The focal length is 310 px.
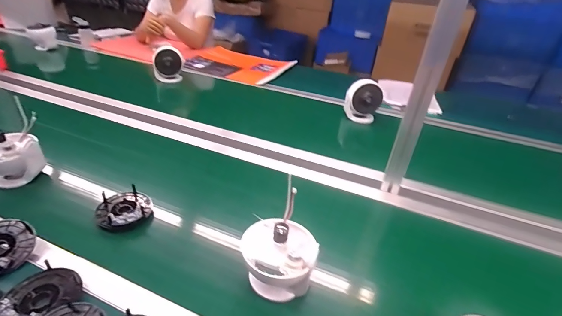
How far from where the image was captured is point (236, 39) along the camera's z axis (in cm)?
265.7

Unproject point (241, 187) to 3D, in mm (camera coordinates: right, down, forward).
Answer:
(-259, 192, 2003)

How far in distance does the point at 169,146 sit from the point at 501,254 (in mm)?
1586

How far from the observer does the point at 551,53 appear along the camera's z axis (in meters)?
2.068

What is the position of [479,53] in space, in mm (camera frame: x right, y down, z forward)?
(1416, -751, 2241)

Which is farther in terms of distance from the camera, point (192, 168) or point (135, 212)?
point (192, 168)

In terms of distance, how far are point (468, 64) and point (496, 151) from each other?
1.581 meters

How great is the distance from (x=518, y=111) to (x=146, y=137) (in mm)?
2544

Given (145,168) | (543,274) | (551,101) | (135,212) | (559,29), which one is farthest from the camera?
(551,101)

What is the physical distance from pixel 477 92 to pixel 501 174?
64.02 inches

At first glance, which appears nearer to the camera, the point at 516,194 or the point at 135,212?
the point at 135,212

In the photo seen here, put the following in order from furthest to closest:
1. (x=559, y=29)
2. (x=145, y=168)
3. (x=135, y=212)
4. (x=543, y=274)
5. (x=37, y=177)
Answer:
(x=559, y=29), (x=145, y=168), (x=543, y=274), (x=37, y=177), (x=135, y=212)

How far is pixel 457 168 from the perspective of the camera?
3.537 ft

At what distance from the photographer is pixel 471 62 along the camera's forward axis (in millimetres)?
2279

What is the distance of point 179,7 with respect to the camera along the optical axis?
65.08 inches

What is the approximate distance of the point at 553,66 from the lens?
6.893 feet

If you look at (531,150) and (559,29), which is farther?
(559,29)

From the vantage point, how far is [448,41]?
1.814 ft

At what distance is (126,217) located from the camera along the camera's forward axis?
0.570 metres

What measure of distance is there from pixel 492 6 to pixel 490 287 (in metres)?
1.954

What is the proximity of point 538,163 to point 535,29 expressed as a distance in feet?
5.262

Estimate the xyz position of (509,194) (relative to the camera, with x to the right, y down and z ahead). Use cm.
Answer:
(73.6, 11.9, 101.6)

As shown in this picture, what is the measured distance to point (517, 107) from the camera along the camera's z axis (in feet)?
7.509
